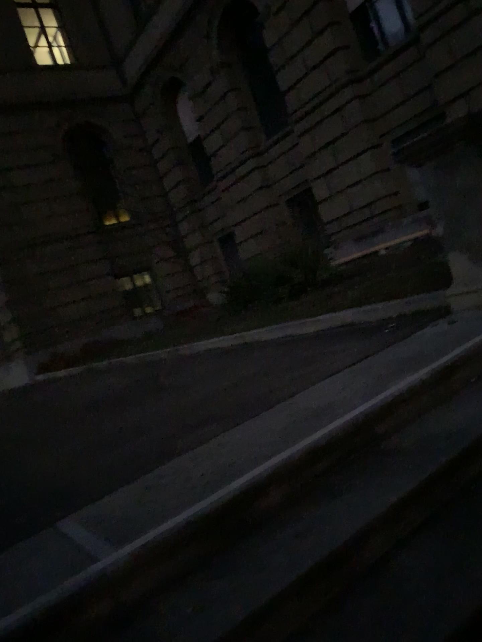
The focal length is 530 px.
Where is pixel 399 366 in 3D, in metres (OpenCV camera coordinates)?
(0.75, 0.25, 2.50)

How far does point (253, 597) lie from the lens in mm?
1328

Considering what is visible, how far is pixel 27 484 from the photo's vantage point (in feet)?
9.35

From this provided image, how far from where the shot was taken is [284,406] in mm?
2492

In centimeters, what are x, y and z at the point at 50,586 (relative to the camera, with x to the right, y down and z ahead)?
(-52, 74, 145)

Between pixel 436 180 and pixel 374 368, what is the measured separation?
1.29 m

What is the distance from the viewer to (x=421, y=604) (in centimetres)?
133

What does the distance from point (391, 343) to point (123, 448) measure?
1631 mm

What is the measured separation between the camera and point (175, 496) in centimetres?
181

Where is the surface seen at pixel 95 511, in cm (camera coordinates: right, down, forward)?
(-53, 72, 194)

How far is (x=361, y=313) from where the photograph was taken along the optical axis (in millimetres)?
4281

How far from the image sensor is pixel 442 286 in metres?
3.87

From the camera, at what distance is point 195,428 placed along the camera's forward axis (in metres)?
2.75

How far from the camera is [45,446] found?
12.8 ft

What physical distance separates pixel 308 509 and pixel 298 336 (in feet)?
9.93

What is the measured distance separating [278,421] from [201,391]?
164 centimetres
